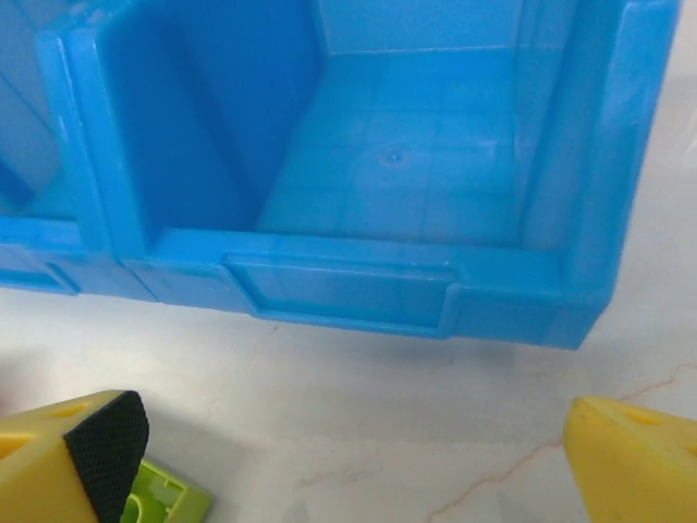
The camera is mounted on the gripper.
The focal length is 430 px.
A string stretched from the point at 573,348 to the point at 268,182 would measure 6in.
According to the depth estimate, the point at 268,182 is 9in from the camera.
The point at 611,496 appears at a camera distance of 3in.
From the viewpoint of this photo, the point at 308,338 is 7in away.
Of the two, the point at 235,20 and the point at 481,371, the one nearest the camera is the point at 481,371.
